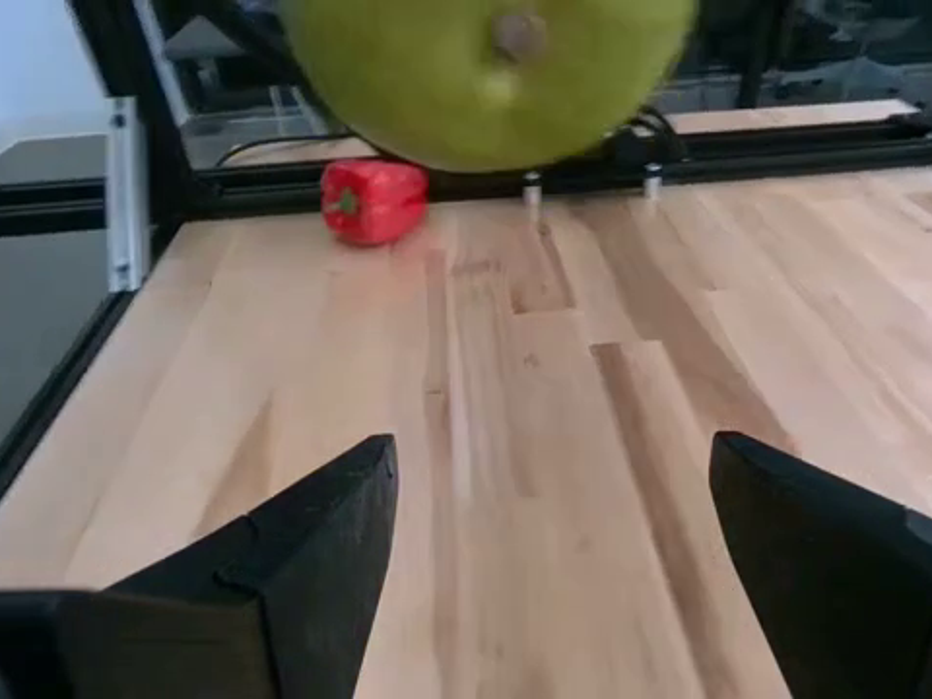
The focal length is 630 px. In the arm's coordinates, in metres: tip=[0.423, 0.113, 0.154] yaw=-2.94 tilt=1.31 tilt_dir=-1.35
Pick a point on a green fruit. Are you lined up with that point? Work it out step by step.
Green fruit: at (519, 80)
Where the gripper would land if lowered straight down: below the image
Error right in the image ≈ -0.005 m
Error up in the image ≈ 0.051 m
Image right, in the arm's axes = (cos(yaw), sin(yaw)) = (cos(-2.94), sin(-2.94)) = (-0.980, -0.200)
Image up, in the arm's axes = (-sin(yaw), cos(yaw)) = (0.200, -0.980)
Move = error right × image right + error up × image up = -0.005 × (-0.980, -0.200) + 0.051 × (0.200, -0.980) = (0.015, -0.049) m
Goal = tip + move = (0.423, 0.113) + (0.015, -0.049) = (0.438, 0.064) m
Distance to move = √(0.015² + (-0.049)²) = 0.051 m
Lined up (within 0.02 m)? 0.051 ≥ 0.02, so no
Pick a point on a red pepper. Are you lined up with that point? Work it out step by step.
Red pepper: at (371, 187)
Where the gripper would land if lowered straight down: below the image
Error right in the image ≈ -0.115 m
Error up in the image ≈ 0.371 m
Image right, in the arm's axes = (cos(yaw), sin(yaw)) = (cos(-2.94), sin(-2.94)) = (-0.980, -0.200)
Image up, in the arm's axes = (-sin(yaw), cos(yaw)) = (0.200, -0.980)
Move = error right × image right + error up × image up = -0.115 × (-0.980, -0.200) + 0.371 × (0.200, -0.980) = (0.187, -0.341) m
Goal = tip + move = (0.423, 0.113) + (0.187, -0.341) = (0.610, -0.228) m
Distance to move = √(0.187² + (-0.341)²) = 0.389 m
Lined up (within 0.02 m)? 0.389 ≥ 0.02, so no
